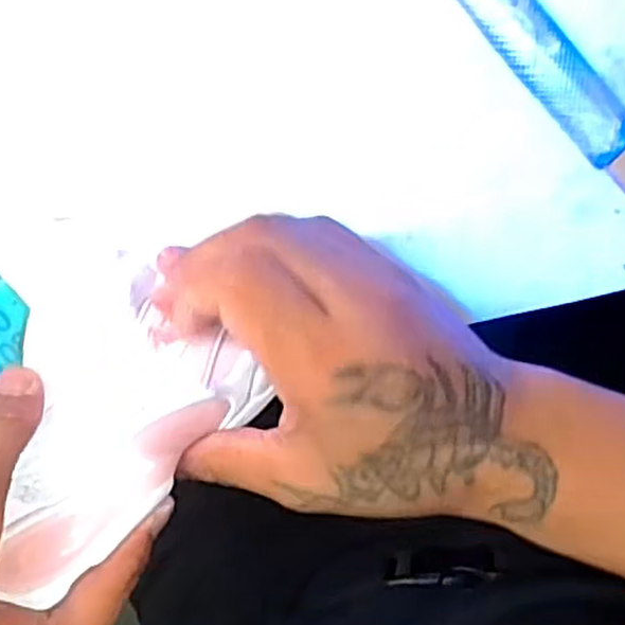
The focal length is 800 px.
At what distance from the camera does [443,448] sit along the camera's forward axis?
273 mm

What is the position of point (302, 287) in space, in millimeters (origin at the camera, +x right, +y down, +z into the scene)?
(-3, -8, 265)

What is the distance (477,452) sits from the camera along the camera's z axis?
0.28m

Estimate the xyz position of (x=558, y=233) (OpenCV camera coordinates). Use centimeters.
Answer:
(12.0, -3.8, 38.6)

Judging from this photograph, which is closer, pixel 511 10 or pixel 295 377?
pixel 295 377

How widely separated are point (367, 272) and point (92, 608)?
149 millimetres

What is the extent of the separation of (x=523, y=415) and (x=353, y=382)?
0.254ft

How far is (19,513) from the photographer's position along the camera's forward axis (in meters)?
0.27

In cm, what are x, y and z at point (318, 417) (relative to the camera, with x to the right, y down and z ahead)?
(0.2, 3.4, 26.0)

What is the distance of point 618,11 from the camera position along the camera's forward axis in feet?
1.21

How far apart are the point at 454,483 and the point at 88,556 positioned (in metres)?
0.13

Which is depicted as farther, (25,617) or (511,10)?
(511,10)

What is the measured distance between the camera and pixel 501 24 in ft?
1.20

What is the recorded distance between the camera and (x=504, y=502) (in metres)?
0.28

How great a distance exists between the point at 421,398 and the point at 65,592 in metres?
0.14

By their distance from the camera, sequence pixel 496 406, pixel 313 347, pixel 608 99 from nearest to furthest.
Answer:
pixel 313 347 < pixel 496 406 < pixel 608 99

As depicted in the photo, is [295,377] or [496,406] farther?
[496,406]

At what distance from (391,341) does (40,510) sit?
0.434ft

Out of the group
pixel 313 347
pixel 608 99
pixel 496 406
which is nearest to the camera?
pixel 313 347

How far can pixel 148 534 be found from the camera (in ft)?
0.97

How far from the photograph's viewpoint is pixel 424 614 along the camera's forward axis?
12.91 inches

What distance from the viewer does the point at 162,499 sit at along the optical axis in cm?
30.0
